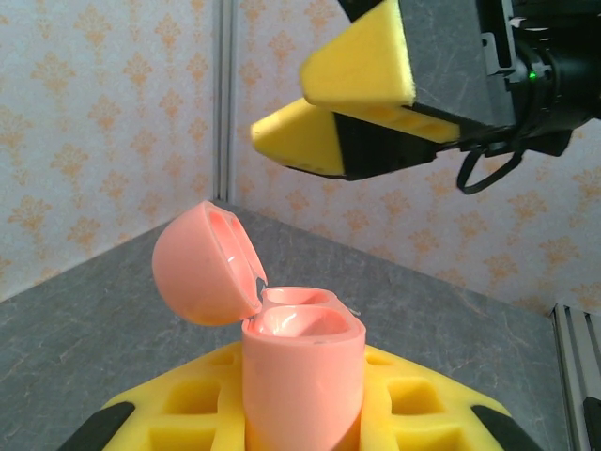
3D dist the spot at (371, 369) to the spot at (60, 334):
520 mm
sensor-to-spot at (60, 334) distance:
469 mm
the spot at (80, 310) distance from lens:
507 mm
